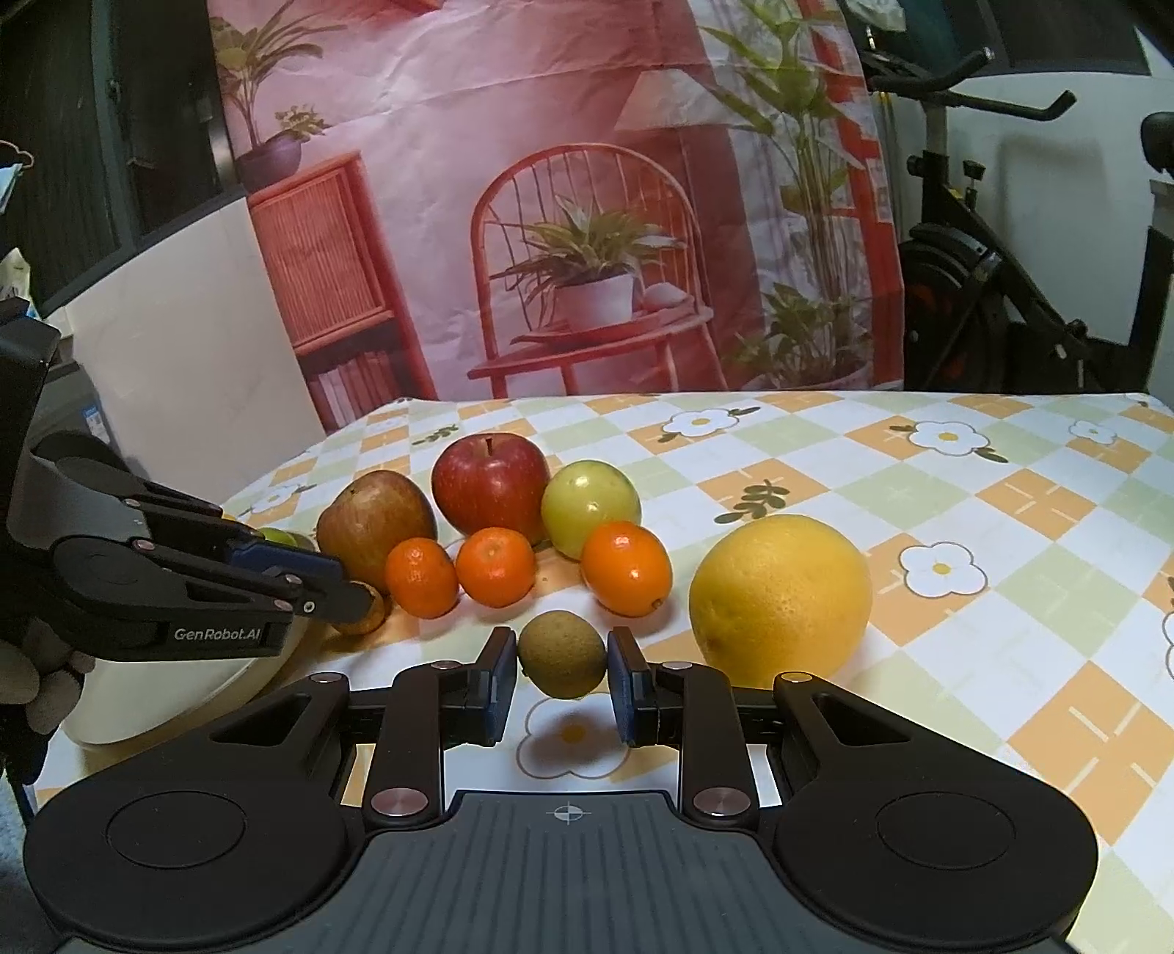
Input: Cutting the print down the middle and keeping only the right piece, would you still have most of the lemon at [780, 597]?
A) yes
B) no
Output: A)
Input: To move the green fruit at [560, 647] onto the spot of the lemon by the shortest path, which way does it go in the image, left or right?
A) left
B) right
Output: B)
